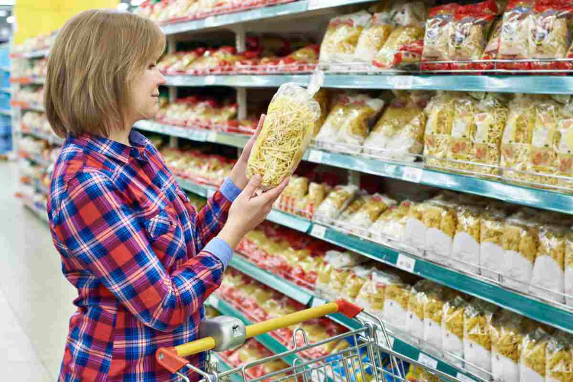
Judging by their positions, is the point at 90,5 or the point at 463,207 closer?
the point at 463,207

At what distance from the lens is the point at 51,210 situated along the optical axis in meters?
1.35

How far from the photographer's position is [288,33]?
3965 mm

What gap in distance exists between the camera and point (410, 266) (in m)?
2.20

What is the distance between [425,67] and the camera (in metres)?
2.22

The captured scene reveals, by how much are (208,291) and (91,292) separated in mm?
271

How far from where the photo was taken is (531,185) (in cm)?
184

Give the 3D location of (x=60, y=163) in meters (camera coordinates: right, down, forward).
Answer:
(-0.50, -0.06, 1.38)

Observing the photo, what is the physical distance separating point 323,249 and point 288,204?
0.29m

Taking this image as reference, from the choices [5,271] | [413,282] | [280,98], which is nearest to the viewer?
[280,98]

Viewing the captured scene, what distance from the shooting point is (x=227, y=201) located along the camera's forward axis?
170 cm

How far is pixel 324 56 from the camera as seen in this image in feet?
8.98

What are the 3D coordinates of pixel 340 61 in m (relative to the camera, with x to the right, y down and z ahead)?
(0.23, -0.54, 2.64)

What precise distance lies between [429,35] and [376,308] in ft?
3.55

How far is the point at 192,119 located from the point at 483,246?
8.06 feet

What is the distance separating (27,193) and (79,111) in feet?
23.7

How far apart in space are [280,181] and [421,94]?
1.22 metres

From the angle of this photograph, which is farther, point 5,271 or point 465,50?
point 5,271

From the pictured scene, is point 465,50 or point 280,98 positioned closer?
point 280,98

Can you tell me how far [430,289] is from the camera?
2.36 m

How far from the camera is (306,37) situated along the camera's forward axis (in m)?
3.86

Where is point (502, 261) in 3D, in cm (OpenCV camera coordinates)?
(67, 22, 196)

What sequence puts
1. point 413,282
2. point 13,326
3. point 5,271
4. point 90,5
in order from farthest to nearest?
point 90,5
point 5,271
point 13,326
point 413,282
